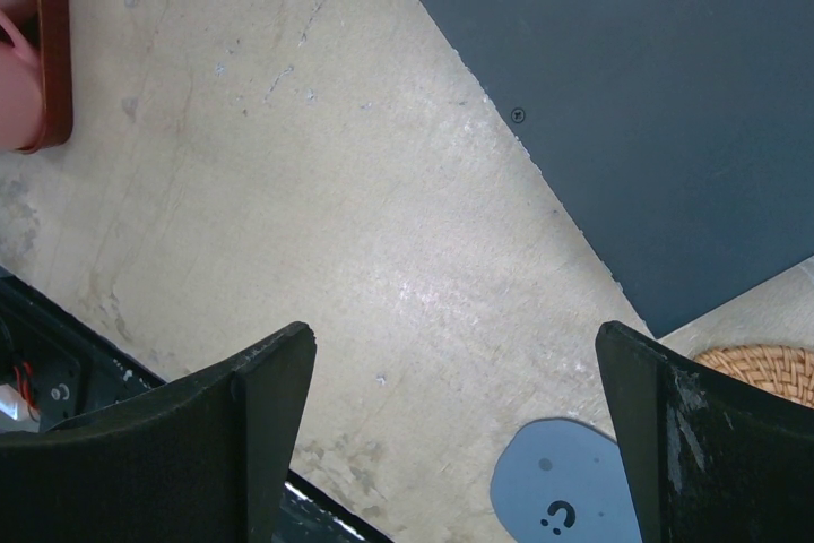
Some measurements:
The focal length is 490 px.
L/R of the blue-grey coaster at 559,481 w.r.t. gripper:
right
forward gripper travel left to the pink cup at 6,74:
8.5 inches
lateral correction for the pink cup at 6,74:
left
